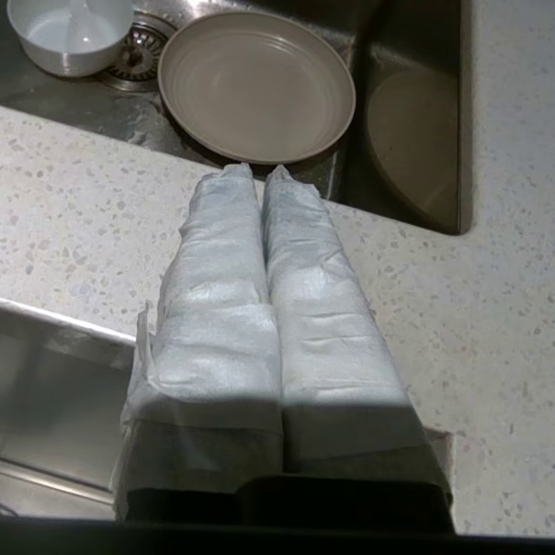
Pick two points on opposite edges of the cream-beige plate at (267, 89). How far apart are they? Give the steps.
True span: about 19.7 cm
Opposite edges: (159, 71), (354, 104)
Span in the image = sqrt((354 - 159)^2 + (104 - 71)^2) = 198 px
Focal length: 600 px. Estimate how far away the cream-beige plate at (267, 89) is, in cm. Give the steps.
Depth = focal length * true span / span in the image = 600 * 19.7 / 198 = 59.7 cm
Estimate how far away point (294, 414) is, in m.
0.08
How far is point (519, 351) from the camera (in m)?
0.28
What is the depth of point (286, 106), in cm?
61.0
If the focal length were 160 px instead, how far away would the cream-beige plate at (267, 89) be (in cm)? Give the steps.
Depth = focal length * true span / span in the image = 160 * 19.7 / 198 = 15.9 cm
